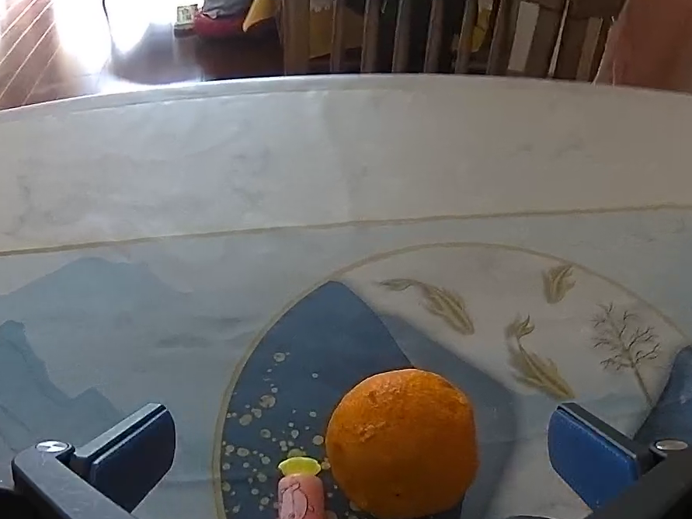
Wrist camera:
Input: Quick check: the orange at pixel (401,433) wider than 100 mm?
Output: no
